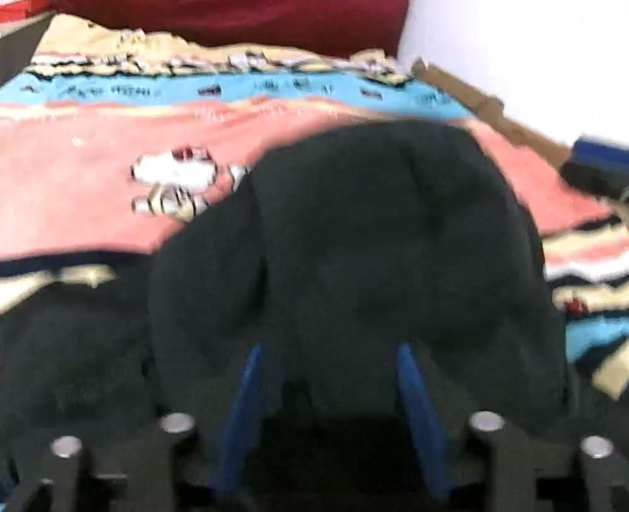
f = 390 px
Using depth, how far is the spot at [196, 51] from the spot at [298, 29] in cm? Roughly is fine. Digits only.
44
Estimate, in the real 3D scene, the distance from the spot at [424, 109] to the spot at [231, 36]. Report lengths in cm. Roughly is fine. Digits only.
78
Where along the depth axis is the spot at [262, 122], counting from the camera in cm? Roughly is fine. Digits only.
81
